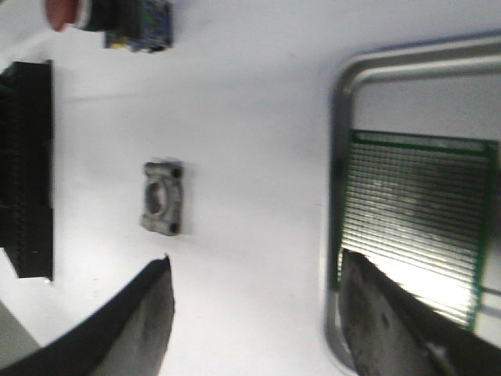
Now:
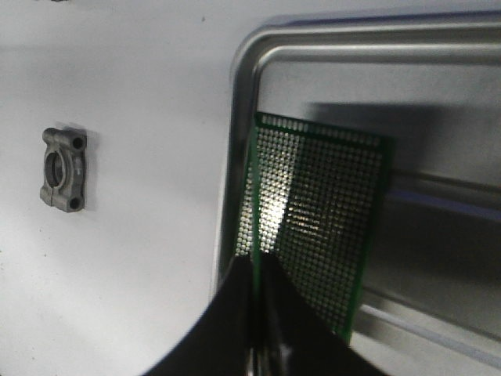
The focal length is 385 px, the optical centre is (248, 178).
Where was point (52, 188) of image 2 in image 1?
[153, 214]
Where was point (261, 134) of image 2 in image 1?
[359, 149]
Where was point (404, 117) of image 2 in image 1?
out of view
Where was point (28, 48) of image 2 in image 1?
[123, 96]
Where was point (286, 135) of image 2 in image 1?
[386, 148]
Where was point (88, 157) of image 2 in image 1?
[184, 187]
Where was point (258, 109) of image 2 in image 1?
[354, 127]
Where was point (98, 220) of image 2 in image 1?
[196, 242]
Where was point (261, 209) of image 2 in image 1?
[364, 218]
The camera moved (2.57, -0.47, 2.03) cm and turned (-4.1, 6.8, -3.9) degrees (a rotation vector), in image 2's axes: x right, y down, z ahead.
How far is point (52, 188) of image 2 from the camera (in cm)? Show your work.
Same point in image 1: (153, 214)
Lens distortion: small
Corrected for the turn = (153, 214) rotated by (4.1, -6.8, 3.9) degrees = (102, 179)
Disparity in x = 102 − 52 = 50 px
Pixels from centre = 102 − 248 = -146 px
Depth = (focal length × move right − pixels from centre × move ahead) / disparity = (385 × 2.57 − (-146) × 2.03) / 50 = (989.45 − (-296.38)) / 50 = 1285.83 / 50 = 25.7 cm
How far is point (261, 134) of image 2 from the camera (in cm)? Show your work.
Same point in image 1: (359, 149)
Lens distortion: small
Corrected for the turn = (359, 149) rotated by (4.1, -6.8, 3.9) degrees = (314, 128)
Disparity in x = 314 − 261 = 53 px
Pixels from centre = 314 − 248 = 66 px
Depth = (focal length × move right − pixels from centre × move ahead) / disparity = (385 × 2.57 − 66 × 2.03) / 53 = (989.45 − 133.98) / 53 = 855.47 / 53 = 16.1 cm
